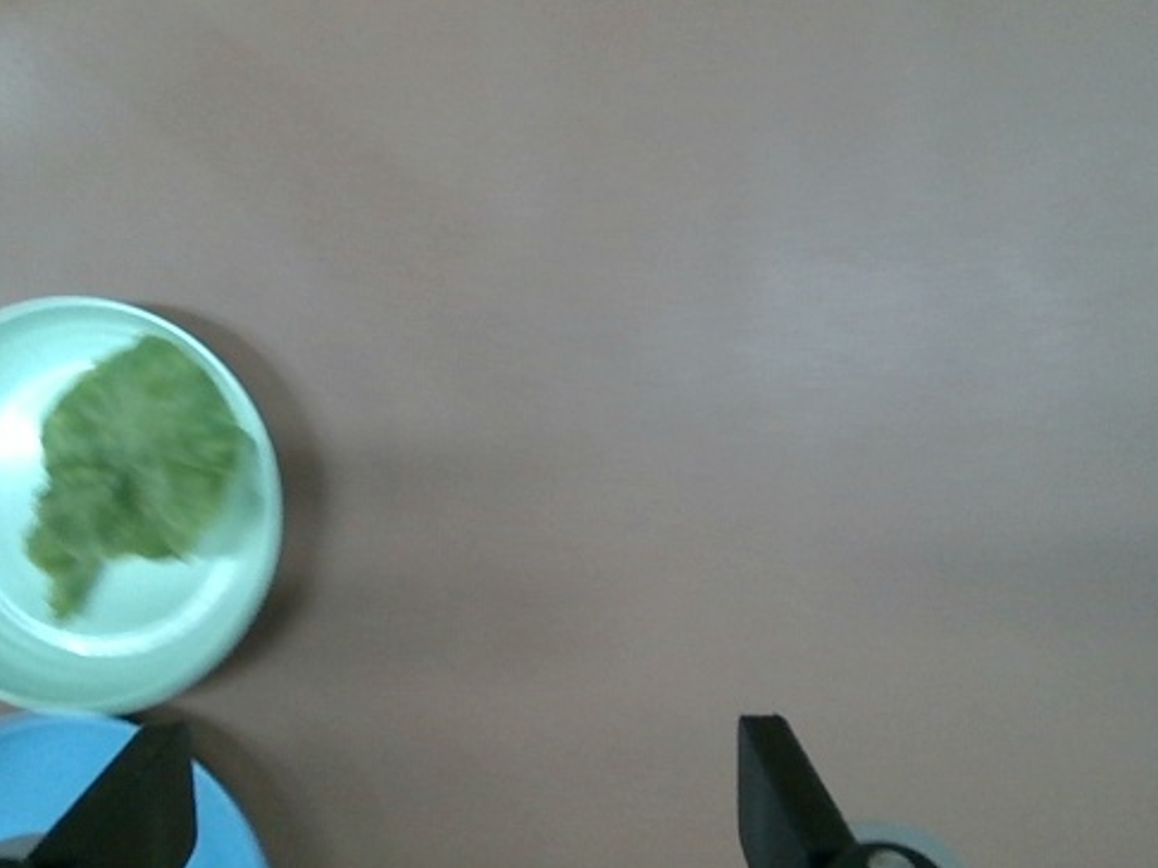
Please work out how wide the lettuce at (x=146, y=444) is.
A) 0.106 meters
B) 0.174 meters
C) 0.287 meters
A
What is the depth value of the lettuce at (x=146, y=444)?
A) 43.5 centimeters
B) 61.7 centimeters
A
